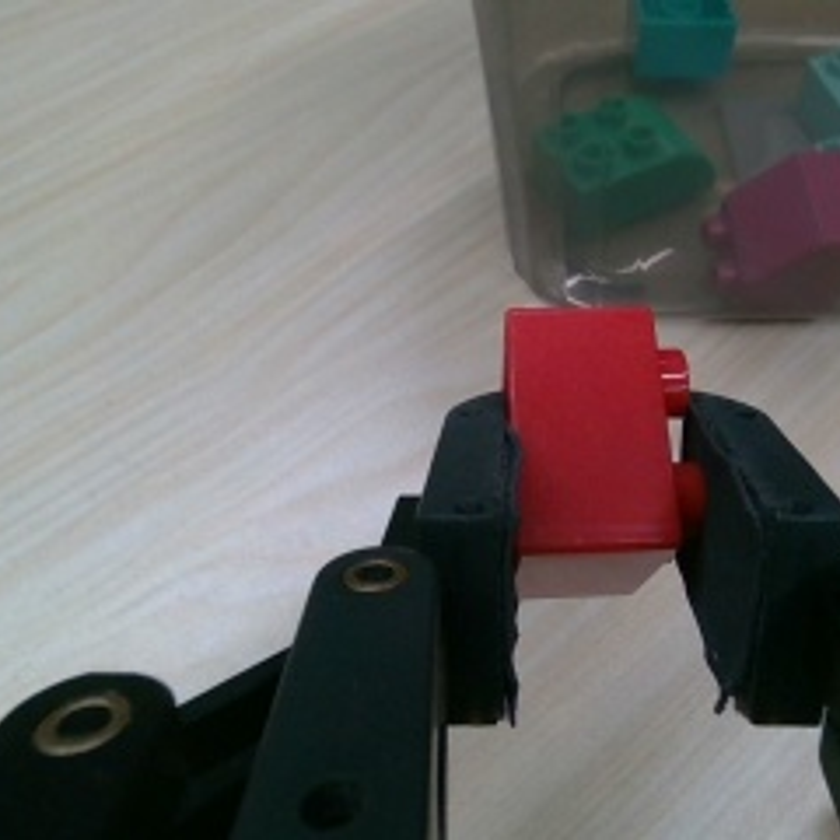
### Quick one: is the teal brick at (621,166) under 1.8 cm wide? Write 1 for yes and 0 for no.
0

